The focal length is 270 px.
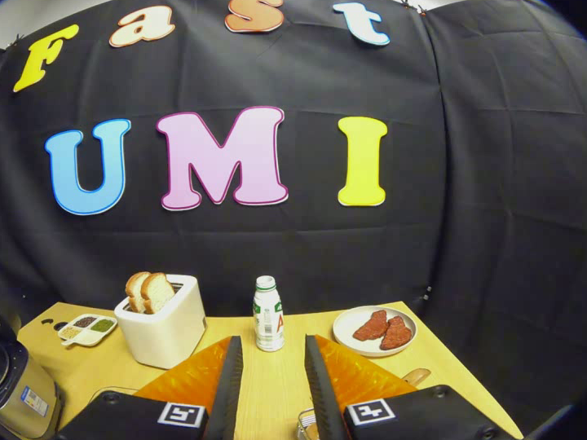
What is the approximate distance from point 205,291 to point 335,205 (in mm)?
500

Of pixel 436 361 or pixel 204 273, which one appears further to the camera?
pixel 204 273

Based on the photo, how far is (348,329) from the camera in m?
0.59

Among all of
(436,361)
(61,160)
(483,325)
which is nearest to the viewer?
(436,361)

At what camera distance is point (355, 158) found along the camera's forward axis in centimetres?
80.0

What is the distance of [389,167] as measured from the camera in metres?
0.83

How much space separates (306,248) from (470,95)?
920mm

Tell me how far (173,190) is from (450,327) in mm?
1126

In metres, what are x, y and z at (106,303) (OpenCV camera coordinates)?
(-0.605, 0.312, 0.657)

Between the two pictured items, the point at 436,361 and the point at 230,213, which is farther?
the point at 230,213

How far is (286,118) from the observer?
72.7 cm

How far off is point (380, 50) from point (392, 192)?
637 millimetres

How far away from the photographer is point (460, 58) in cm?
71.1

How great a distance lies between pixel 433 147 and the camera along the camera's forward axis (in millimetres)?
872

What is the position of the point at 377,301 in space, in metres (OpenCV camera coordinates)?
(0.321, 0.342, 0.910)

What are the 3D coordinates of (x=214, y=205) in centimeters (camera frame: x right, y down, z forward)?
(-22.2, -4.6, 71.3)

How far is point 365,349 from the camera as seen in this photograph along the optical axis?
1.660ft

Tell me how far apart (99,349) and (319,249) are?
28.13 inches

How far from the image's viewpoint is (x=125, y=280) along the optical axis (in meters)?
0.67

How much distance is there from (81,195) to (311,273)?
2.542 ft

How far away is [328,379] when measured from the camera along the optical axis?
9.0cm

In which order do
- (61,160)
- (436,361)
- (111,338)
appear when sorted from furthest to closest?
(61,160) → (111,338) → (436,361)

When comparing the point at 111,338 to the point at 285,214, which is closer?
the point at 111,338
